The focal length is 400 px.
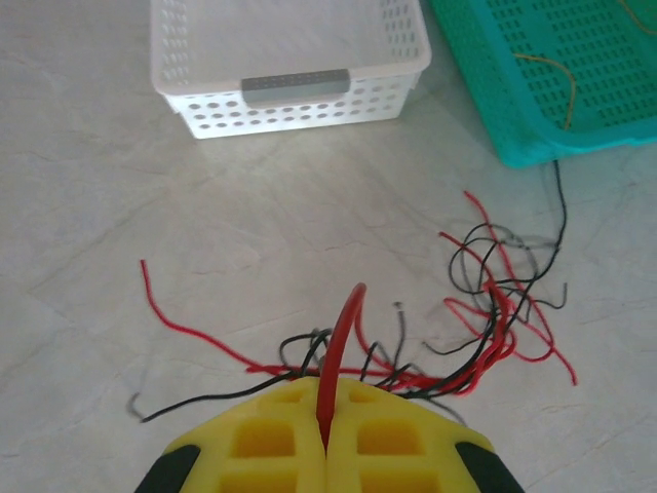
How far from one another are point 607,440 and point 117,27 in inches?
22.61

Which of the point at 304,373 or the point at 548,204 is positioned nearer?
the point at 304,373

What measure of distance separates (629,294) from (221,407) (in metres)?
0.347

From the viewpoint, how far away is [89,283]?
13.08 inches

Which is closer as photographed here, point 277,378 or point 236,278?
point 277,378

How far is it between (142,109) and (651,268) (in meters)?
0.478

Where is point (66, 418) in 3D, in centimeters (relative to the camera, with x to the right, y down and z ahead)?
(-19.5, 13.0, 30.3)

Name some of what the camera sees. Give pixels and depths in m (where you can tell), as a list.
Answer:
- knot [493,318]: 0.328 m
- red cable [344,329]

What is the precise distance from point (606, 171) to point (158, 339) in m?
0.421

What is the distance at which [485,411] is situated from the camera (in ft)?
1.010

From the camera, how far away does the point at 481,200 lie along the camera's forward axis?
0.358 metres

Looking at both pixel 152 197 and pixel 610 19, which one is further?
pixel 610 19

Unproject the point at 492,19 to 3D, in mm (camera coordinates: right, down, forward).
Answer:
(121, -163, 285)

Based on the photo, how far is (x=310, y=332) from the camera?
0.324m

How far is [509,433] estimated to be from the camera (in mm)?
303

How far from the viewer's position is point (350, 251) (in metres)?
0.343

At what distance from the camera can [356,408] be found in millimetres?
75

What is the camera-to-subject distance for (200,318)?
326 millimetres
